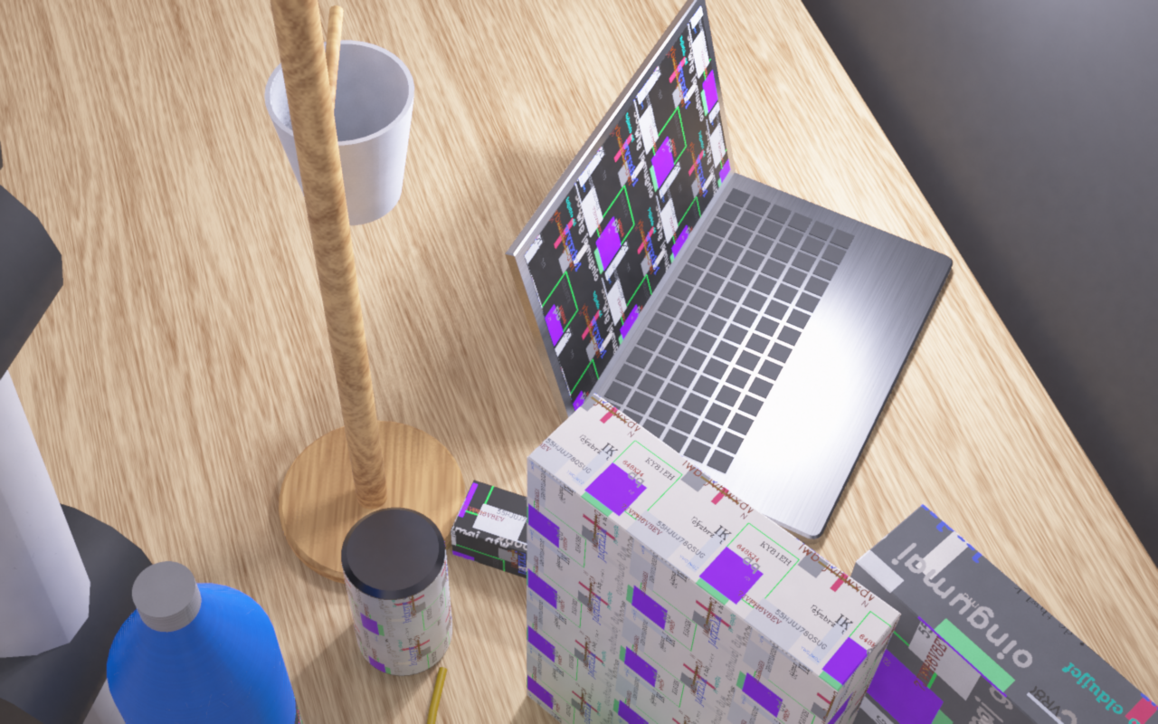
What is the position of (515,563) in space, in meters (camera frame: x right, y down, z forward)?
(-0.045, 0.142, 1.075)

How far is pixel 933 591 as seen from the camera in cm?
77.2

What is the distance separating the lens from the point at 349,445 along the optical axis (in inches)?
40.93

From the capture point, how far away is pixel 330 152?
0.806 meters

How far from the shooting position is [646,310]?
1215 mm

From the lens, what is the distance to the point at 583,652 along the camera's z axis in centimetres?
91.2

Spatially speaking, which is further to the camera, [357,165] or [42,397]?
[42,397]

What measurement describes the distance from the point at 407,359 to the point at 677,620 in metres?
0.467

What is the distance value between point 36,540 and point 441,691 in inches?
13.68

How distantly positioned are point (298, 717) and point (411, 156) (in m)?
0.593

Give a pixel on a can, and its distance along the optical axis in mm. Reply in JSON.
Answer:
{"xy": [398, 590], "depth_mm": 945}

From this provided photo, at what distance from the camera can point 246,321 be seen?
1.215 meters

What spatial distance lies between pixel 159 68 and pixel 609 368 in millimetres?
524

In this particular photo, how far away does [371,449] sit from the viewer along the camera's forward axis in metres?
1.040

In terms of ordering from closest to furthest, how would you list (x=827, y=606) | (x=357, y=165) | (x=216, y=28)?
1. (x=827, y=606)
2. (x=357, y=165)
3. (x=216, y=28)

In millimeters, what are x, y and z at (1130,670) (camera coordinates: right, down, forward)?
(384, 214, 1061)

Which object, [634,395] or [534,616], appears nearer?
[534,616]

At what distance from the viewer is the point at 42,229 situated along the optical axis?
0.653m
